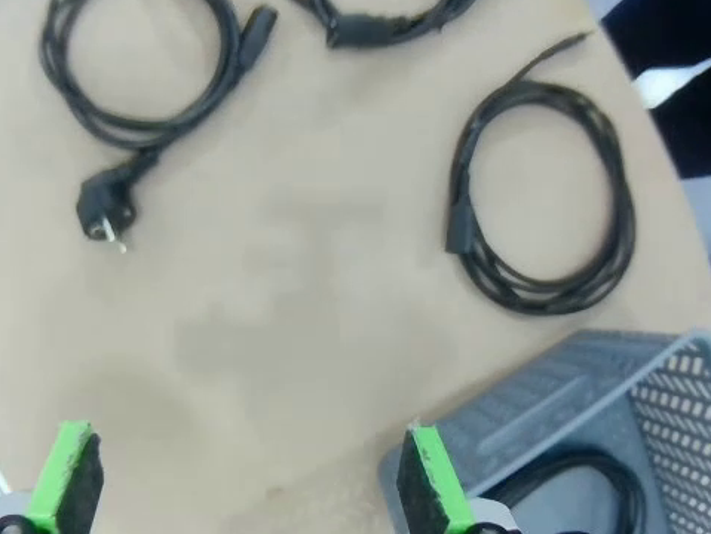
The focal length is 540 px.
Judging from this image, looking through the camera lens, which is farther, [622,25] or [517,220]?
[622,25]

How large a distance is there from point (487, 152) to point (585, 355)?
0.516ft

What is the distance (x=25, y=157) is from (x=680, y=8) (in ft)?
2.62

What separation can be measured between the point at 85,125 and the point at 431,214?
24.5cm

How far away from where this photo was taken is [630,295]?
15.48 inches

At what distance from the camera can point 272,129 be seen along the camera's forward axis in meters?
0.36

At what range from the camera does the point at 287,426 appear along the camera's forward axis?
1.174 ft

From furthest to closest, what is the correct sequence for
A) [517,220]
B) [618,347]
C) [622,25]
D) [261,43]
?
[622,25] → [517,220] → [261,43] → [618,347]

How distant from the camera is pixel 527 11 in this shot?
15.08 inches

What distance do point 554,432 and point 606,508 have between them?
0.21m

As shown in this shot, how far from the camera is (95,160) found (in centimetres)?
34.0

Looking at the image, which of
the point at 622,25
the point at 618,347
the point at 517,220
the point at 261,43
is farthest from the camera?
the point at 622,25

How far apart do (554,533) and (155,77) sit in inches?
18.20

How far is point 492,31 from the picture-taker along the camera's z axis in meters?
0.38

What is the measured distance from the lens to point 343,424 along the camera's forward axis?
1.191 feet

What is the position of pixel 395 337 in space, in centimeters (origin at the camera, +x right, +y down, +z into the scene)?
(2.8, 4.8, 36.8)

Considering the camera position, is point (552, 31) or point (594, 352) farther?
point (552, 31)

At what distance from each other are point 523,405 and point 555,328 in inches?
3.52

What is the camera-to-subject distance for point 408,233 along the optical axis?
0.37 meters

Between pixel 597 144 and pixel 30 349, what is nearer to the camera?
pixel 30 349

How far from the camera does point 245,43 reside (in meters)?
0.34

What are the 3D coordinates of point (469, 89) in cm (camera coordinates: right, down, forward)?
(8.4, -12.9, 37.6)

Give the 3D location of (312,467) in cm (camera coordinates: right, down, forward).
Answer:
(-2.9, 14.1, 36.0)
